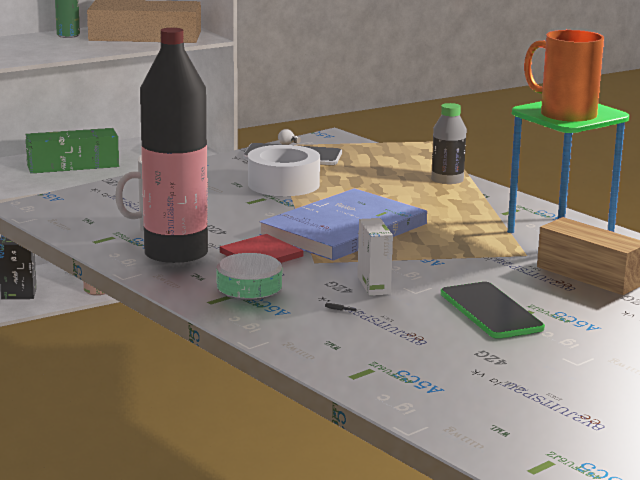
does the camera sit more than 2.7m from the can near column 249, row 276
no

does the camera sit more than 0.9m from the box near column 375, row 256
yes

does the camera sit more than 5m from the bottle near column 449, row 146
no

